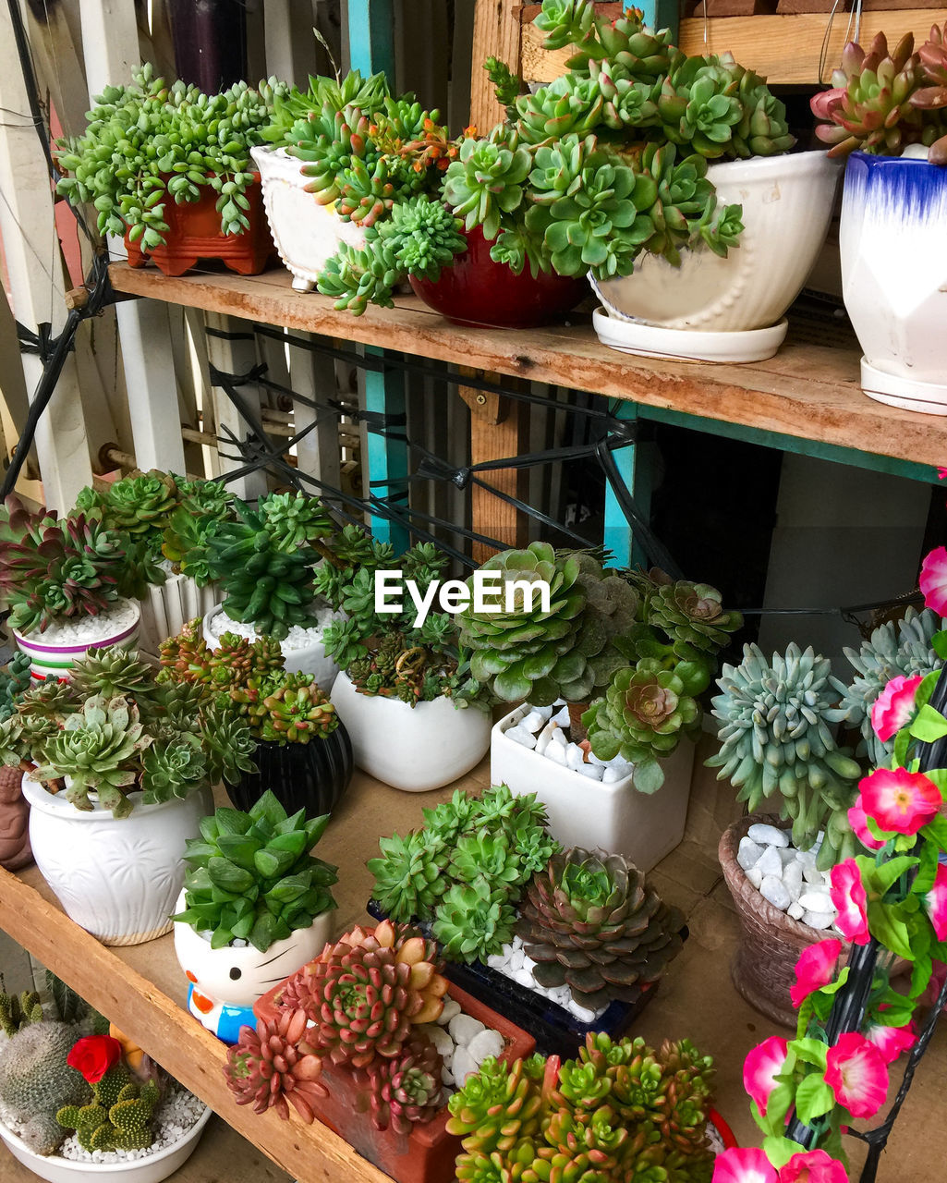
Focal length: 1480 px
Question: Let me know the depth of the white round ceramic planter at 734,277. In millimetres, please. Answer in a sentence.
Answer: The distance from the camera to the white round ceramic planter at 734,277 is 789mm.

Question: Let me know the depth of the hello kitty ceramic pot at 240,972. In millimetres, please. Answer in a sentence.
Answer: The distance from the camera to the hello kitty ceramic pot at 240,972 is 902mm.

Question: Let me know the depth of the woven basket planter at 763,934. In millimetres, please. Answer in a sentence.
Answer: The distance from the camera to the woven basket planter at 763,934 is 884mm.

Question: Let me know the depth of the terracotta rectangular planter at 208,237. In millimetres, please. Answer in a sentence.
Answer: The distance from the camera to the terracotta rectangular planter at 208,237 is 1079mm.

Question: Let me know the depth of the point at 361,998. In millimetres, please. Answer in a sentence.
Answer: The distance from the camera to the point at 361,998 is 820mm.

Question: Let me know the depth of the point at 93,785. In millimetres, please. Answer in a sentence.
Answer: The distance from the camera to the point at 93,785 is 937mm.

